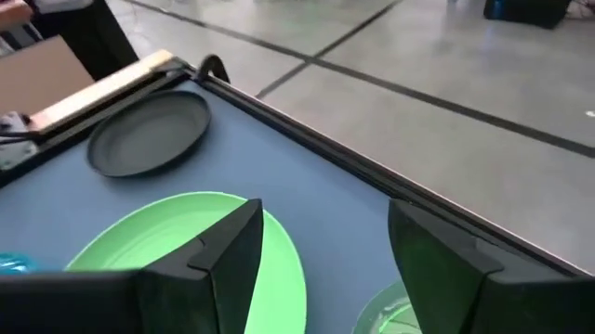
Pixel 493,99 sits 5.5 feet from the camera.
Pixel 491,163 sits 4.5 feet from the camera.
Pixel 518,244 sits 0.9 feet from the camera.
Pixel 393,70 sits 6.7 feet from the camera.
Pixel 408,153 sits 4.9 feet from the camera.
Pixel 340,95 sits 6.4 feet from the camera.
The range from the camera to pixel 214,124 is 1.6 feet.
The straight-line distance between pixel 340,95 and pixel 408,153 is 2.1 feet.
